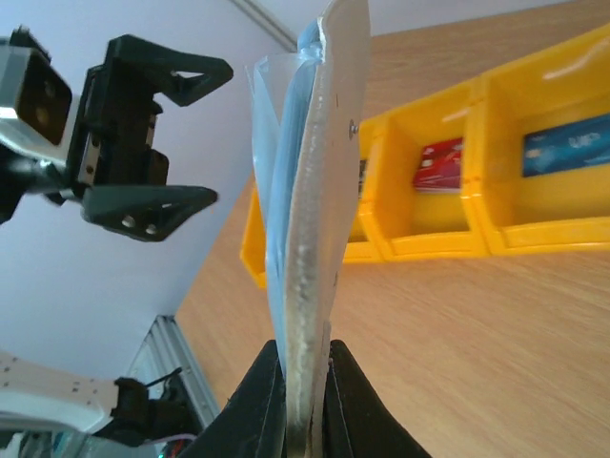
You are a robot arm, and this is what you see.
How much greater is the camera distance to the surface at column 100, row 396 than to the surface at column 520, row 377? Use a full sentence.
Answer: The front-to-back separation from the surface at column 520, row 377 back to the surface at column 100, row 396 is 23.0cm.
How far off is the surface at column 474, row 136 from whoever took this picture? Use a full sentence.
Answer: The camera's distance to the surface at column 474, row 136 comes out to 35.3cm.
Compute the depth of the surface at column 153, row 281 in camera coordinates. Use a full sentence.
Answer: From where the picture was taken, the surface at column 153, row 281 is about 87.8cm away.
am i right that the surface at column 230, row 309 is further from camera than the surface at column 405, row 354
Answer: Yes.
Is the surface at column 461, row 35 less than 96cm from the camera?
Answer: Yes.
